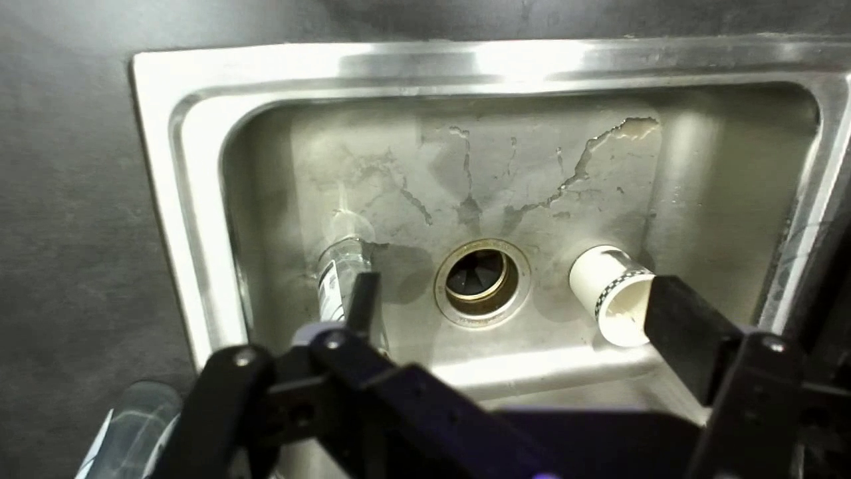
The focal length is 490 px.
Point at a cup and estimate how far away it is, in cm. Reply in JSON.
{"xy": [609, 280], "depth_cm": 50.3}
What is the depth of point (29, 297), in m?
0.338
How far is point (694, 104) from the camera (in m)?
0.496
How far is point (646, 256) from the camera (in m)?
0.577
